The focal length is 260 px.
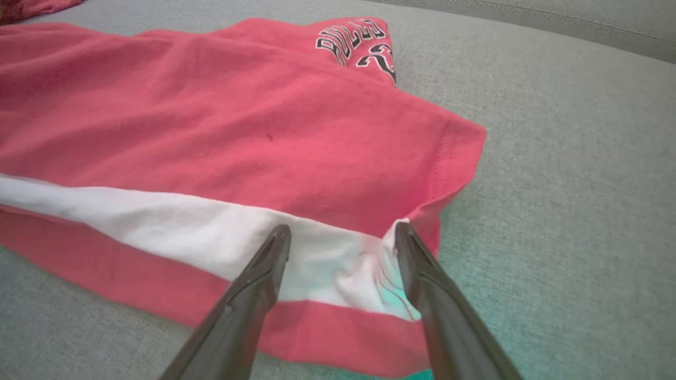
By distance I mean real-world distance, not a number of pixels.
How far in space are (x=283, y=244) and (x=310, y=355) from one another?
4.7 centimetres

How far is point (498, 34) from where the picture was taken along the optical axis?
0.227 m

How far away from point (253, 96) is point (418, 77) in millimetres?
123

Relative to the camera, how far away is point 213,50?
4.96 inches

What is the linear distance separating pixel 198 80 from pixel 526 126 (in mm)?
188

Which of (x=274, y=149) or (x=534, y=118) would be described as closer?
(x=274, y=149)

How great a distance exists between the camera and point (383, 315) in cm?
10.3

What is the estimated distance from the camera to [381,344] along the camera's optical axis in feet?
0.331

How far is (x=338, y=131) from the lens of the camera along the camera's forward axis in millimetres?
113

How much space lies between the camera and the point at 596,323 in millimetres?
108

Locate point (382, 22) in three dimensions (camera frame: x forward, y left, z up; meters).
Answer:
(0.175, -0.030, 0.129)

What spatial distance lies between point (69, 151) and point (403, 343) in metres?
0.174

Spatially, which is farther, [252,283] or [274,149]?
[274,149]

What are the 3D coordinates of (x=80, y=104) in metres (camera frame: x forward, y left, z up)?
(0.128, 0.133, 0.055)

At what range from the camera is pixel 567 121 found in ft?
0.530

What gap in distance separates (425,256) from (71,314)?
173mm

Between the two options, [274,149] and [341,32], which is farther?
[341,32]

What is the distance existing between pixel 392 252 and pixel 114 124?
0.142 m

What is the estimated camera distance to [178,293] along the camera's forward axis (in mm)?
114

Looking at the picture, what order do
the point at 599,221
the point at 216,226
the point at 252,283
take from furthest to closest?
the point at 599,221, the point at 216,226, the point at 252,283

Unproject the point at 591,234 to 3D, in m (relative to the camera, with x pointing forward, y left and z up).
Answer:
(0.125, -0.126, -0.011)

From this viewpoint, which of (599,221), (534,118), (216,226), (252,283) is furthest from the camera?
(534,118)

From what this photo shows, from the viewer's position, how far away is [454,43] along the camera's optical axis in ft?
0.690
